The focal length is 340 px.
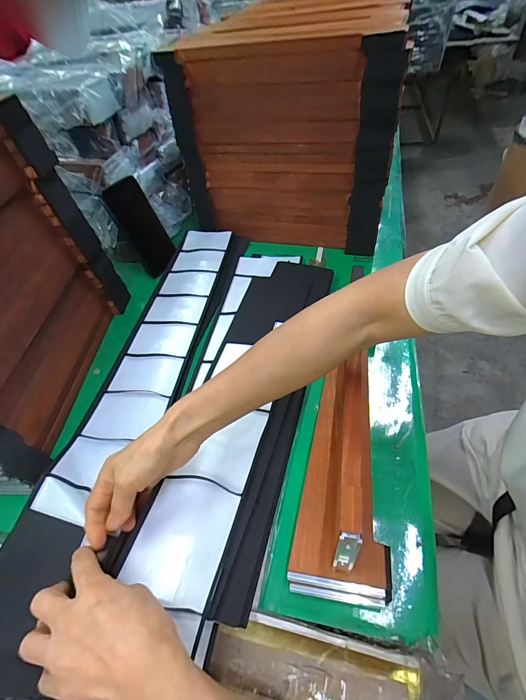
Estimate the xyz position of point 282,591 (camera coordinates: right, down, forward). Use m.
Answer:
(0.017, 0.213, 0.299)

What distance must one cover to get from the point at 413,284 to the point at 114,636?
0.318 meters

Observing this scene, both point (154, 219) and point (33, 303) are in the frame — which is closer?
point (33, 303)

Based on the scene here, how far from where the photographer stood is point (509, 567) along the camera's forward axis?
386 mm

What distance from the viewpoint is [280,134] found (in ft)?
1.730

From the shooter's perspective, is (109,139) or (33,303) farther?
(109,139)

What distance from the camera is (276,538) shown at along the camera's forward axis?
0.332m

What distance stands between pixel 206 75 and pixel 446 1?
147.0cm

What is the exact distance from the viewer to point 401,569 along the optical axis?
0.303m

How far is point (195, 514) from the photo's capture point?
332mm

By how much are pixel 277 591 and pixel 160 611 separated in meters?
0.105

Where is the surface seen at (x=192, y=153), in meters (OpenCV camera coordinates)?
(-0.122, -0.339, 0.585)

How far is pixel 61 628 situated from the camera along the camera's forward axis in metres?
0.240

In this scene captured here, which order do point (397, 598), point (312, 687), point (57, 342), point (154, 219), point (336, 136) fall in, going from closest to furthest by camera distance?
point (312, 687), point (397, 598), point (57, 342), point (336, 136), point (154, 219)

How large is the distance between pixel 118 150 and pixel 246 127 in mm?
219

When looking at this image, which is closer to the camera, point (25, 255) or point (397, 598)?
point (397, 598)

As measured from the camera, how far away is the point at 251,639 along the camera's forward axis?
28.1 centimetres

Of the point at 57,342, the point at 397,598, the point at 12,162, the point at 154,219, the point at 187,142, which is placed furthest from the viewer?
the point at 154,219

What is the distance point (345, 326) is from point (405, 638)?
0.839 ft

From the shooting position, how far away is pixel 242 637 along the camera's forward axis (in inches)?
11.13

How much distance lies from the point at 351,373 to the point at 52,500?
32.3 cm

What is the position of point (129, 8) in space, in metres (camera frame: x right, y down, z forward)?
(-0.300, -0.766, 0.761)

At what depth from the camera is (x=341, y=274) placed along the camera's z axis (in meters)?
0.593
